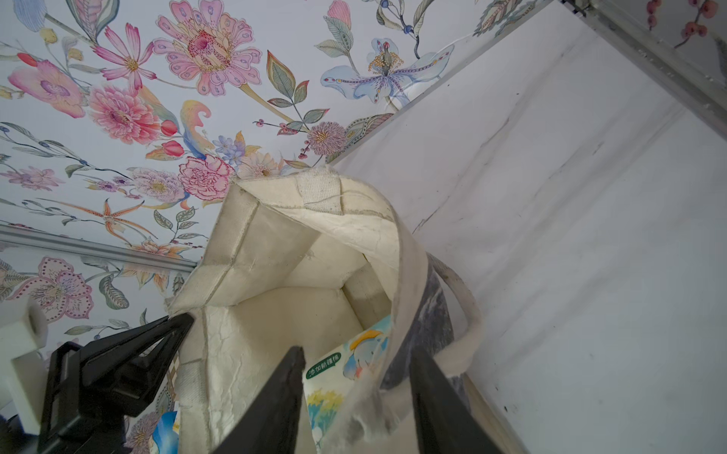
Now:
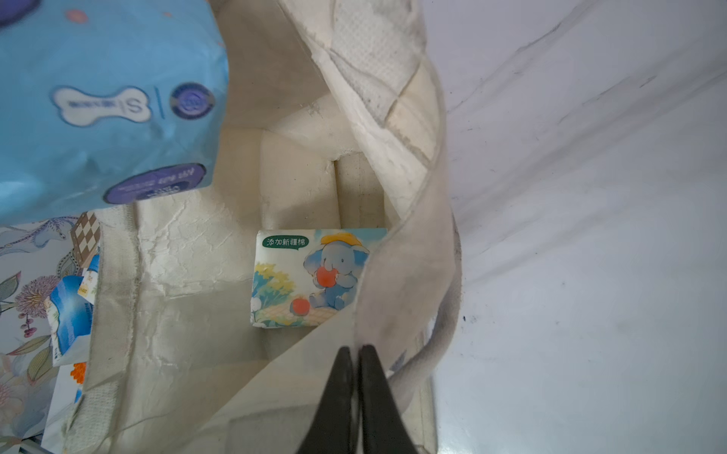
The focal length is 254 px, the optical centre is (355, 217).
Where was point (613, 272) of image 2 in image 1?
[638, 335]
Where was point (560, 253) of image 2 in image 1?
[577, 322]
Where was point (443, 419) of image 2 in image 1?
out of view
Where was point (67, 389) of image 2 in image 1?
out of view
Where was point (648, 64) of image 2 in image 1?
[594, 132]
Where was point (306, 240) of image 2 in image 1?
[338, 354]
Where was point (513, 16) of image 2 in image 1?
[470, 121]
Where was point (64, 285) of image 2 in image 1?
[162, 423]
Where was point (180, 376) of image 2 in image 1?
out of view
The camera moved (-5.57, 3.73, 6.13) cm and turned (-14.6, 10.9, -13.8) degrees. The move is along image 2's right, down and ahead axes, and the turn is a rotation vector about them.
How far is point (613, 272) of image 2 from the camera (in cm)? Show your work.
In image 1: (638, 335)
Lens distortion: small, but non-square pixels can throw off triangulation
Depth by eye ≈ 23.5 cm
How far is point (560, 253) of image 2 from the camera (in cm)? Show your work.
In image 1: (577, 322)
Lens distortion: small
With the camera's turn undone = (577, 322) rotated by (14.6, -10.9, 13.8) degrees = (473, 279)
Disparity in x = 473 - 560 = -87 px
Pixels from centre = 473 - 355 = 118 px
Depth = (focal length × move right - pixels from centre × move ahead) / disparity = (254 × (-5.57) - 118 × 6.13) / (-87) = (-1414.78 - 723.34) / (-87) = -2138.12 / (-87) = 24.6 cm
